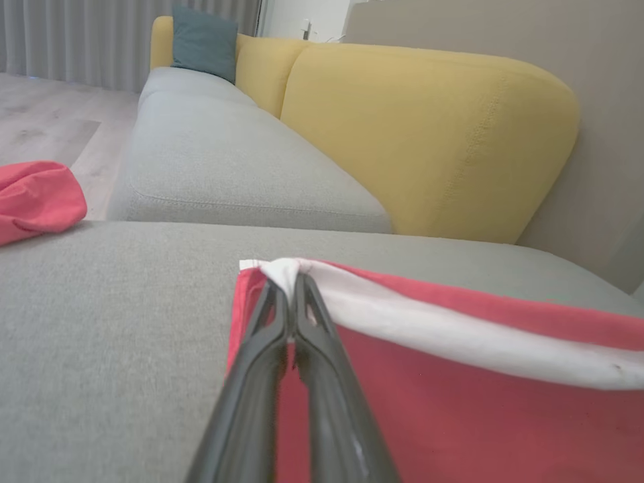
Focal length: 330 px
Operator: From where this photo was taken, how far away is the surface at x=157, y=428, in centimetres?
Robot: roughly 16.4cm
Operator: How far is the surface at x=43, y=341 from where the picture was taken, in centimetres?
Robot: roughly 18.6cm
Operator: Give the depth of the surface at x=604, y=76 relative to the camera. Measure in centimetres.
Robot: roughly 72.3cm
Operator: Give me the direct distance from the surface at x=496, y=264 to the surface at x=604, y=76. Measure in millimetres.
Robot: roughly 551mm
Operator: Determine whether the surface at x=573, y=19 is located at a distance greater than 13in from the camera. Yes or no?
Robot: yes
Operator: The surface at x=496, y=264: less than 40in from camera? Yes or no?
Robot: yes
